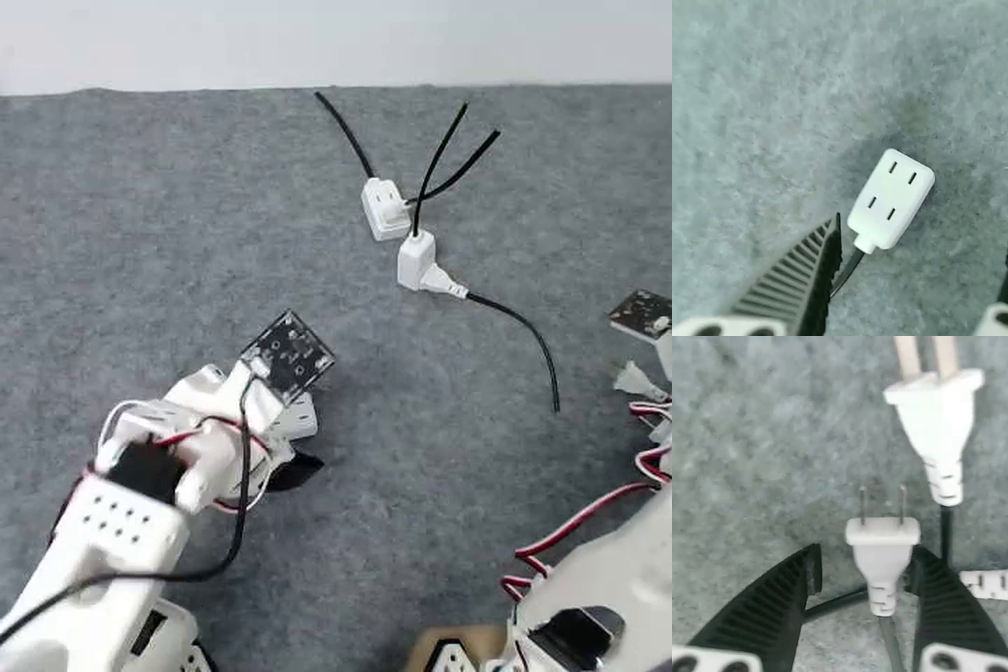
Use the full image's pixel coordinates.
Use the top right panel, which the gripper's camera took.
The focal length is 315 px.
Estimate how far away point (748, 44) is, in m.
0.237
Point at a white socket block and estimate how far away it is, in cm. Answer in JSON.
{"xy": [890, 199], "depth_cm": 16.7}
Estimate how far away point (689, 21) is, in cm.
25.8
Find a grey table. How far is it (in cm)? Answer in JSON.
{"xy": [734, 84], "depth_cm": 23.3}
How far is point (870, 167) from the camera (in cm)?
19.4
